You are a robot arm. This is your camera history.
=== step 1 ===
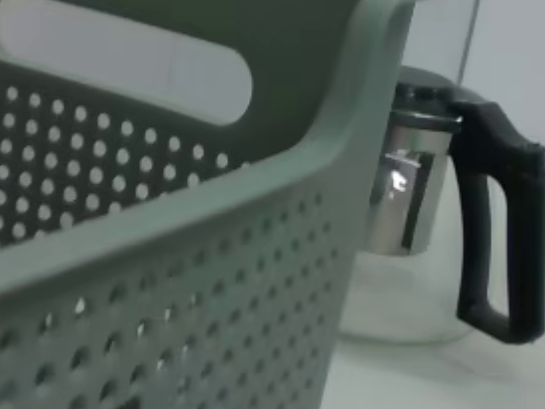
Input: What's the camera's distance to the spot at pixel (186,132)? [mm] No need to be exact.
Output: 409
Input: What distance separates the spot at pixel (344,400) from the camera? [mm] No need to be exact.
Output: 518
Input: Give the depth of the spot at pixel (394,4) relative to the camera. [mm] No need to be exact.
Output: 291
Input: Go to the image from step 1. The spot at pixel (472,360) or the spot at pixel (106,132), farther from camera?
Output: spot at pixel (472,360)
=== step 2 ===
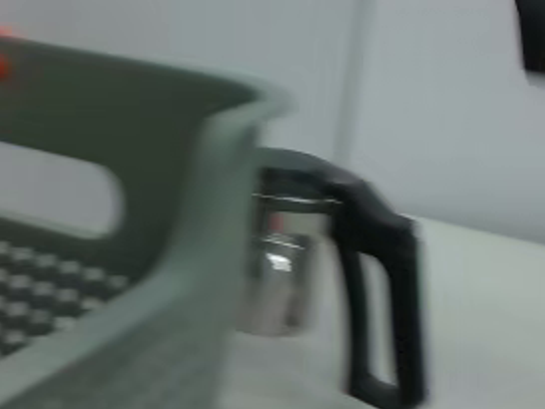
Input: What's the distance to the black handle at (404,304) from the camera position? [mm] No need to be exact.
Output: 548
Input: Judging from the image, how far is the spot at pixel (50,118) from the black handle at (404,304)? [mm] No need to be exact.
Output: 210
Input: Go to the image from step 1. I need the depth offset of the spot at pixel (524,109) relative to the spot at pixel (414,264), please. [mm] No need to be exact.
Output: 372
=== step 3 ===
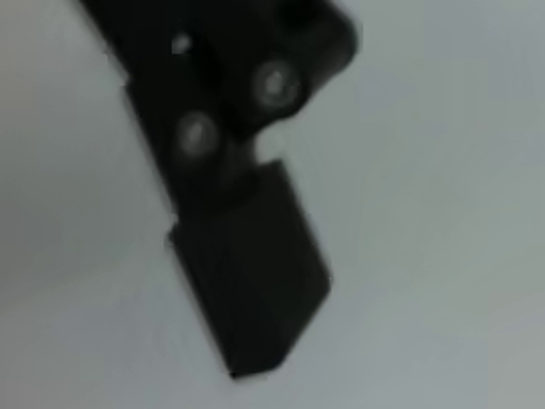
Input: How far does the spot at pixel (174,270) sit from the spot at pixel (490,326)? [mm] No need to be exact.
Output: 68
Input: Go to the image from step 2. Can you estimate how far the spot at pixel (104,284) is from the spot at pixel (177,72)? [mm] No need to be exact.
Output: 77
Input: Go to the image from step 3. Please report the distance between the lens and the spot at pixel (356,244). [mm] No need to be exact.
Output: 262
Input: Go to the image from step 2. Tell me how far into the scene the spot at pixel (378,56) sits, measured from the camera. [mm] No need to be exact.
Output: 974
